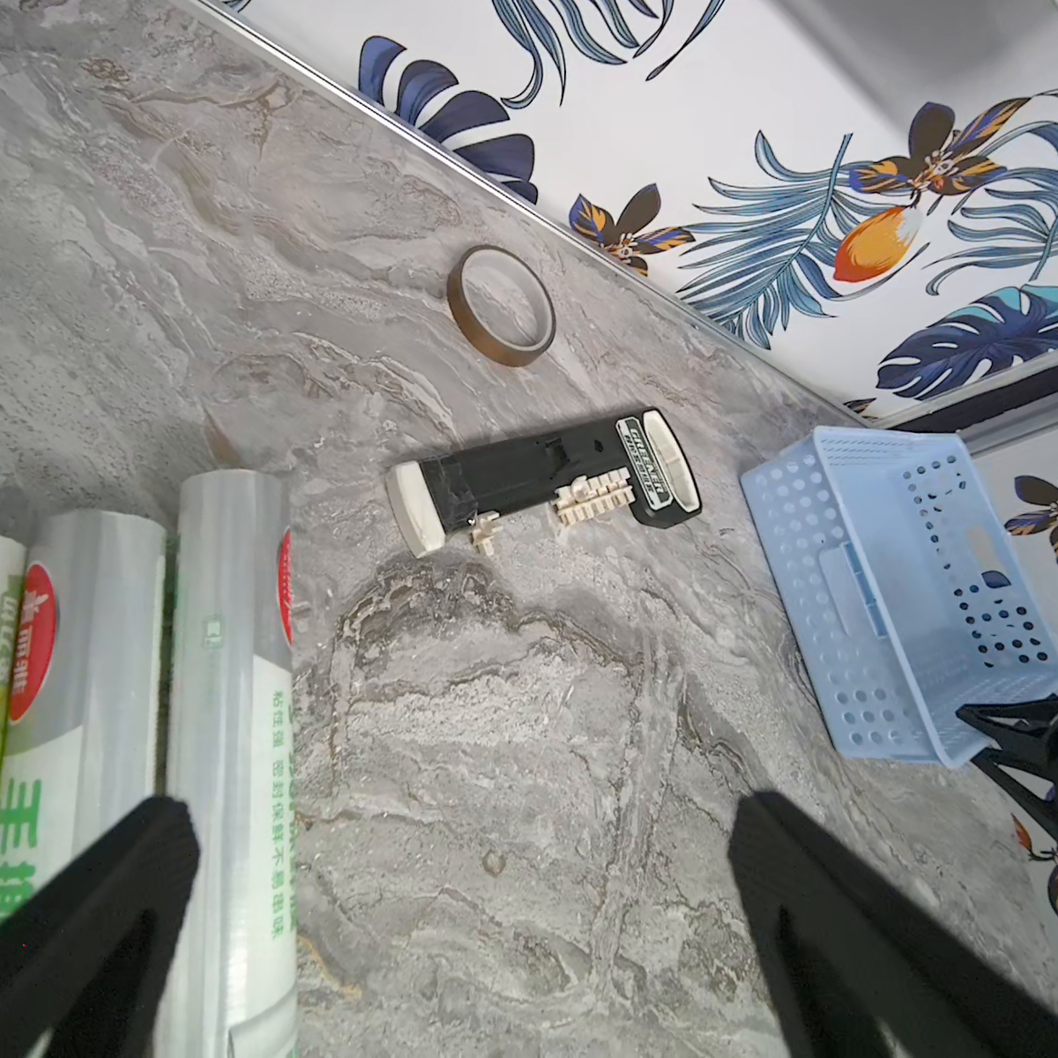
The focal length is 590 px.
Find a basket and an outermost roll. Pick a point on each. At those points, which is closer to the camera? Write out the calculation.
Basket: at (921, 633), depth ≈ 63.5 cm
Outermost roll: at (227, 1004), depth ≈ 19.8 cm
Comparison: 19.8 < 63.5
Closer: outermost roll
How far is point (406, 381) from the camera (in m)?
0.39
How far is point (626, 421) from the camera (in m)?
0.47
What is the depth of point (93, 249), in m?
0.31
